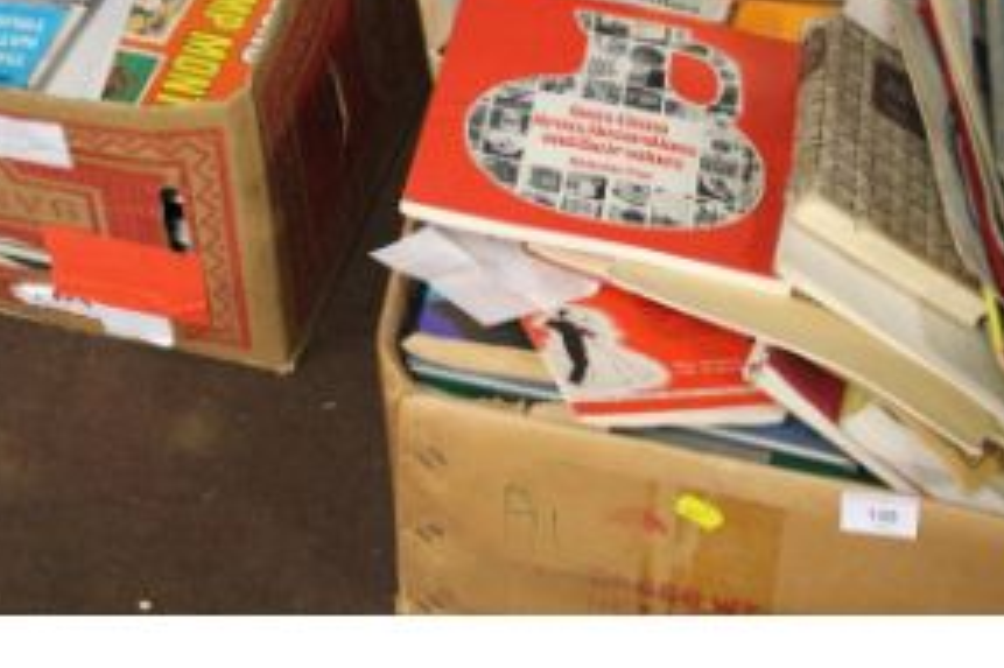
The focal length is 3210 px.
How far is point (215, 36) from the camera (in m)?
2.02
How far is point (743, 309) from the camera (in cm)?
174.5
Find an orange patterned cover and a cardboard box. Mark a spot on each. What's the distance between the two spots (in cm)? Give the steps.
Orange patterned cover: pixel (610, 131), depth ≈ 184.1 cm
Cardboard box: pixel (120, 159), depth ≈ 191.2 cm
Offset in the image plane ≈ 28.9 cm
Depth offset = 191.2 − 184.1 = 7.1 cm
Distance = √(offset in the image plane² + depth offset²) = √(28.9² + 7.1²) = 29.8 cm
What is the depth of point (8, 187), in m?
1.96
